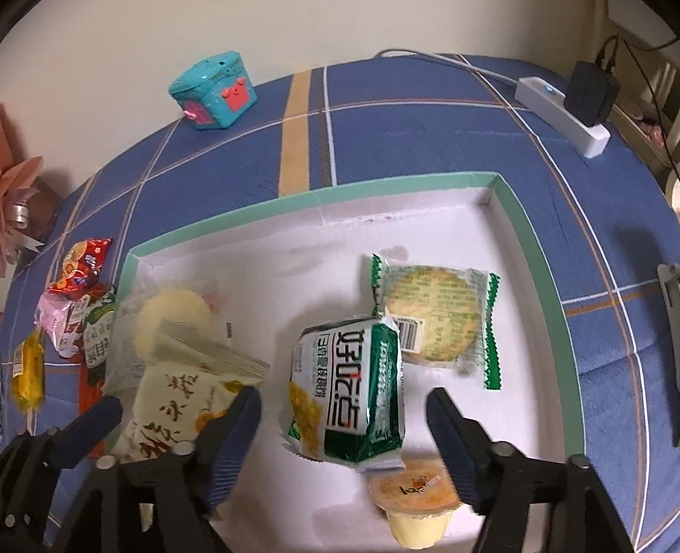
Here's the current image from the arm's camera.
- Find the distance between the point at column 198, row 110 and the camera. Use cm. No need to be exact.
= 28
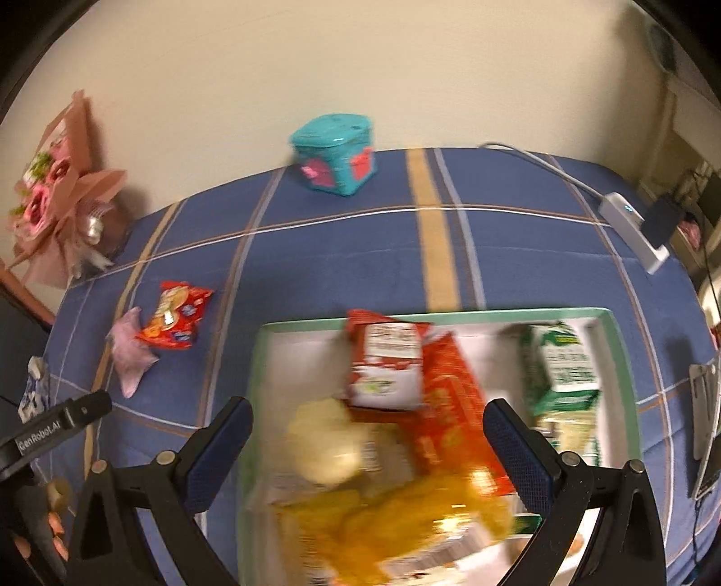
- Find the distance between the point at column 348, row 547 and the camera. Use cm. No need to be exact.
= 10
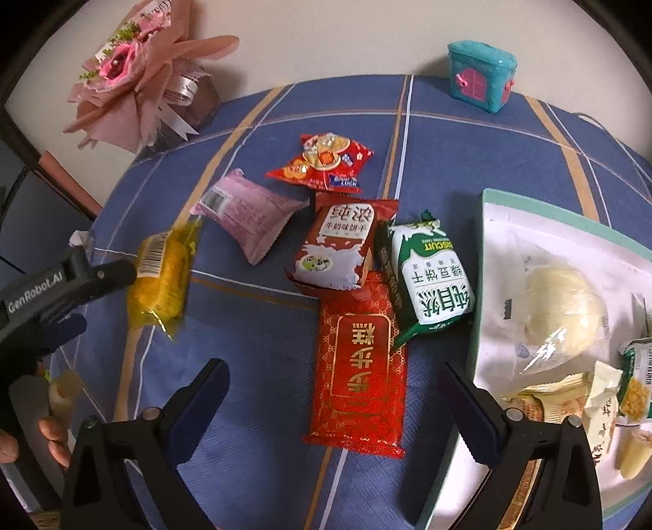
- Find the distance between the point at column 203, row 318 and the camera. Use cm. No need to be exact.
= 19
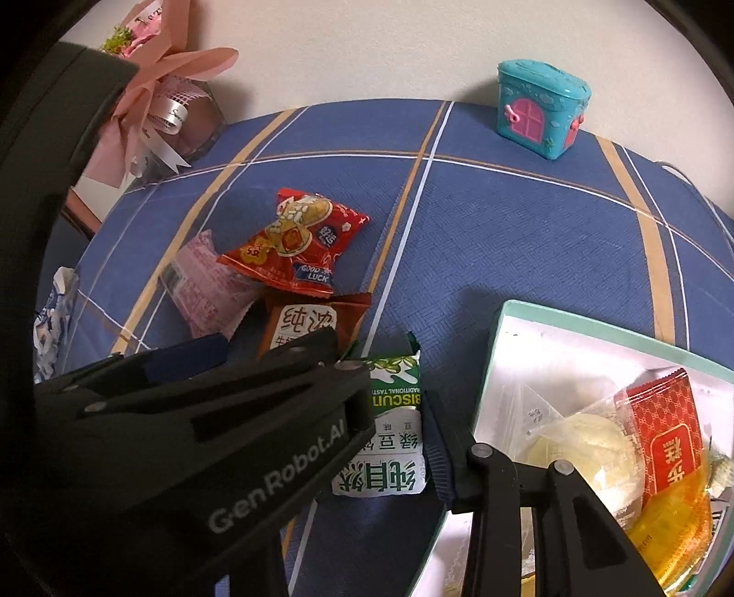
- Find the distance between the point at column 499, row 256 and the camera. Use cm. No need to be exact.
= 16
